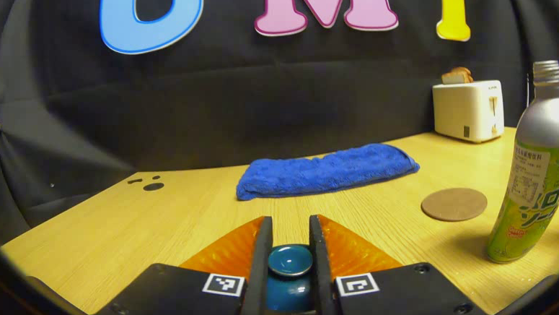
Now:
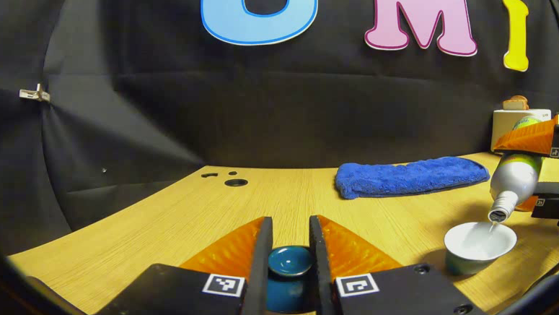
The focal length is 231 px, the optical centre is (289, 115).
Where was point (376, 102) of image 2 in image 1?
[279, 93]
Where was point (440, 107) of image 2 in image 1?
[359, 89]
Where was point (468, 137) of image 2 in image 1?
[404, 119]
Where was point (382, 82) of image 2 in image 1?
[283, 71]
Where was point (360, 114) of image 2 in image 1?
[264, 107]
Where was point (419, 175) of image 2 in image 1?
[326, 171]
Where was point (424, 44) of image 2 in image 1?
[327, 23]
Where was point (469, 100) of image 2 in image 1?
[399, 77]
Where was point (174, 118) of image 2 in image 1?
[98, 130]
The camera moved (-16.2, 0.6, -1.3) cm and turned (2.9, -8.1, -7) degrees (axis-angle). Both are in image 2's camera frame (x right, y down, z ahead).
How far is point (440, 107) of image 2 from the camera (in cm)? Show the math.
Same point in image 1: (359, 89)
Lens distortion: too large to triangulate
Estimated depth ≈ 55.3 cm
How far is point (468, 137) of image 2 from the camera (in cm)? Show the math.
Same point in image 1: (404, 119)
Lens distortion: too large to triangulate
Estimated depth ≈ 57.5 cm
